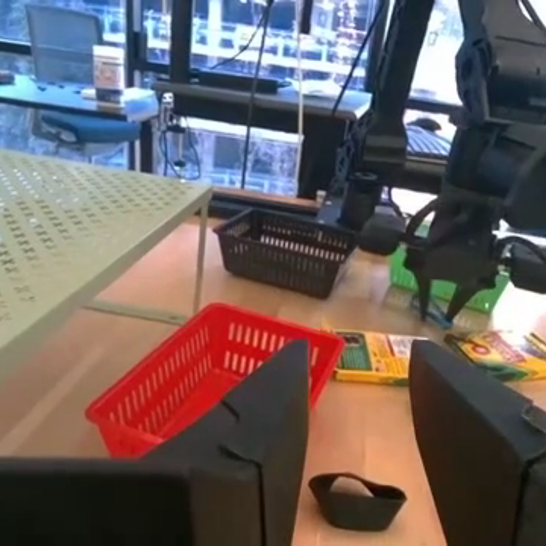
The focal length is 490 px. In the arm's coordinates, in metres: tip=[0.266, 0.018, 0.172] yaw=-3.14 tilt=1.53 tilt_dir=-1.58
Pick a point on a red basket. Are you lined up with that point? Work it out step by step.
Red basket: pixel (214, 351)
Going straight down, the gripper lands at: (321, 533)
Gap right in the image ≈ -0.068 m
Gap up in the image ≈ 0.249 m
Image right, in the arm's axes = (cos(yaw), sin(yaw)) = (cos(-3.14), sin(-3.14)) = (-1.000, -0.002)
Image up, in the arm's axes = (-sin(yaw), cos(yaw)) = (0.002, -1.000)
Move = gap right × image right + gap up × image up = -0.068 × (-1.000, -0.002) + 0.249 × (0.002, -1.000) = (0.068, -0.249) m
New position = tip + move = (0.266, 0.018) + (0.068, -0.249) = (0.334, -0.231) m
Length of the move = √(0.068² + (-0.249)²) = 0.258 m
Lined up (within 0.02 m)? 0.258 ≥ 0.02, so no
